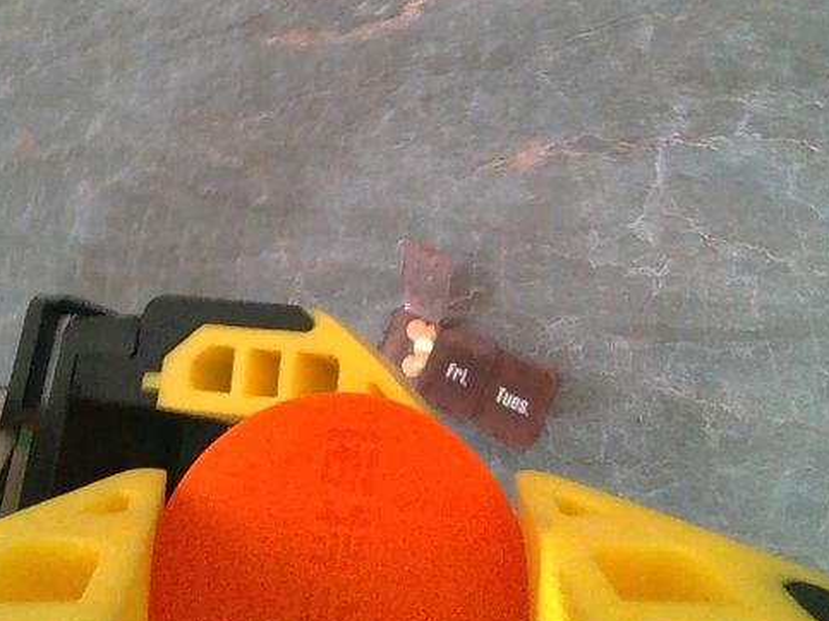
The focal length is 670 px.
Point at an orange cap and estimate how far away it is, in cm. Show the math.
Location: (338, 536)
Edge pixels: (157, 533), (520, 533)
Apparent span = 520 − 157 = 363 px
Actual span ≈ 4.3 cm
Depth = focal length × actual span / apparent span = 670 × 4.3 / 363 = 7.9 cm
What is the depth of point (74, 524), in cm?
7.4
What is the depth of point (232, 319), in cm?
15.3
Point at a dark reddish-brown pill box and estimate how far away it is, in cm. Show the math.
Location: (519, 390)
Edge pixels: (501, 439), (531, 361)
Apparent span = √((531 − 501)² + (439 − 361)²) = 84 px
Actual span ≈ 3.8 cm
Depth = focal length × actual span / apparent span = 670 × 3.8 / 84 = 30.3 cm
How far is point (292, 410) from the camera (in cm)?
8.4
